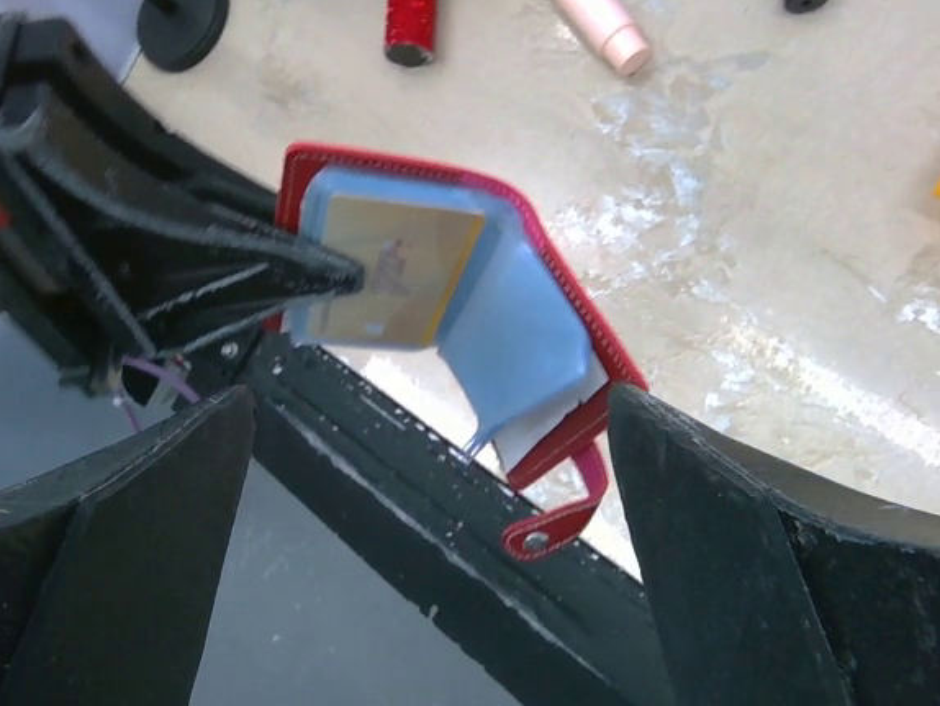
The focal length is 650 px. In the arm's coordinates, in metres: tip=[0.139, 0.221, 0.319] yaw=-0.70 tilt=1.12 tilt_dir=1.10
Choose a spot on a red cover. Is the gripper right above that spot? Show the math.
Red cover: pixel (570, 439)
Going straight down, the gripper lands at: (535, 416)
Gap right in the picture ≈ 0.012 m
Gap up in the picture ≈ -0.008 m
Picture right, in the arm's axes = (cos(yaw), sin(yaw)) = (cos(-0.70), sin(-0.70)) = (0.765, -0.644)
Picture up, in the arm's axes = (-sin(yaw), cos(yaw)) = (0.644, 0.765)
Move = gap right * picture right + gap up * picture up = 0.012 * (0.765, -0.644) + (-0.008) * (0.644, 0.765) = (0.004, -0.014) m
New position = tip + move = (0.139, 0.221) + (0.004, -0.014) = (0.143, 0.207) m
Distance to move = sqrt(0.004^2 + (-0.014)^2) = 0.015 m
Lined up (within 0.02 m)? 0.015 < 0.02, so yes
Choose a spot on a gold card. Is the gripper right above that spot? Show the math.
Gold card: pixel (413, 248)
Going straight down, the gripper lands at: (535, 416)
Gap right in the picture ≈ -0.035 m
Gap up in the picture ≈ 0.058 m
Picture right, in the arm's axes = (cos(yaw), sin(yaw)) = (cos(-0.70), sin(-0.70)) = (0.765, -0.644)
Picture up, in the arm's axes = (-sin(yaw), cos(yaw)) = (0.644, 0.765)
Move = gap right * picture right + gap up * picture up = -0.035 * (0.765, -0.644) + 0.058 * (0.644, 0.765) = (0.011, 0.067) m
New position = tip + move = (0.139, 0.221) + (0.011, 0.067) = (0.150, 0.288) m
Distance to move = sqrt(0.011^2 + 0.067^2) = 0.068 m
Lined up (within 0.02 m)? 0.068 >= 0.02, so no
